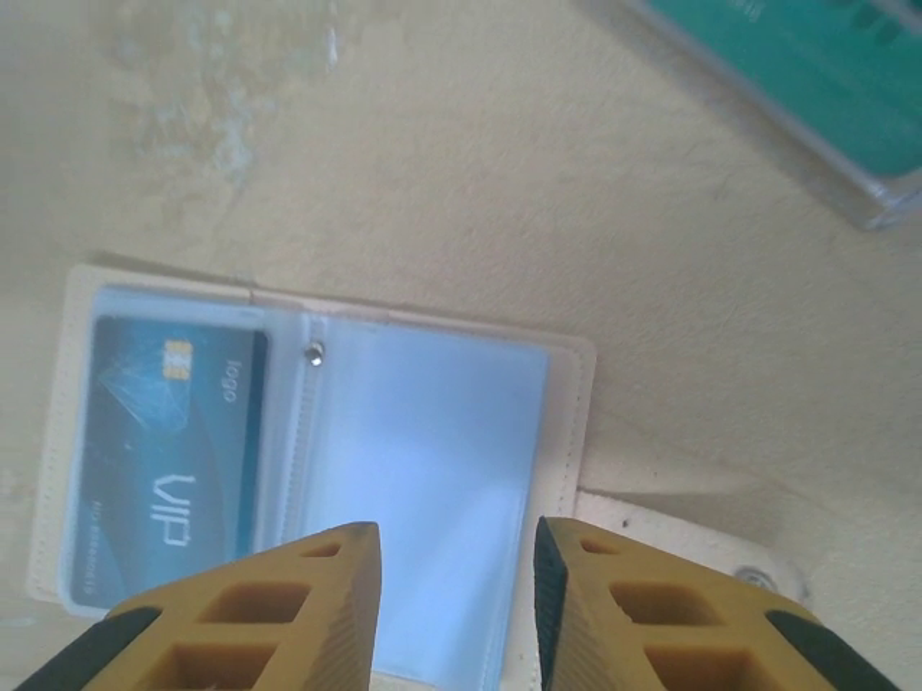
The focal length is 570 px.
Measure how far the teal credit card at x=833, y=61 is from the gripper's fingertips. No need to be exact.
roughly 0.13 meters
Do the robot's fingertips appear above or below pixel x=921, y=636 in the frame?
above
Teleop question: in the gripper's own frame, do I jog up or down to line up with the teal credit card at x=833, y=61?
up
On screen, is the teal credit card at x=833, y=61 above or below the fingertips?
above
